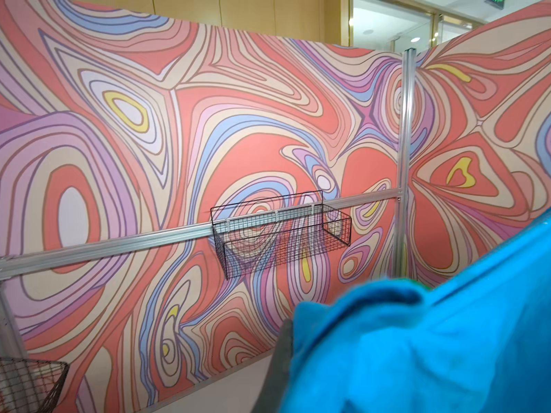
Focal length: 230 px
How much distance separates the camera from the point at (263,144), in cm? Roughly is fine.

72

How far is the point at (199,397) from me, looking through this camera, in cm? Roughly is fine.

69

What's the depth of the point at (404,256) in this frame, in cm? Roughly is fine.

100

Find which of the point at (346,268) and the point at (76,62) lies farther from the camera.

point at (346,268)

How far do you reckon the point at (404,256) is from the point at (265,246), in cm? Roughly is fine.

66

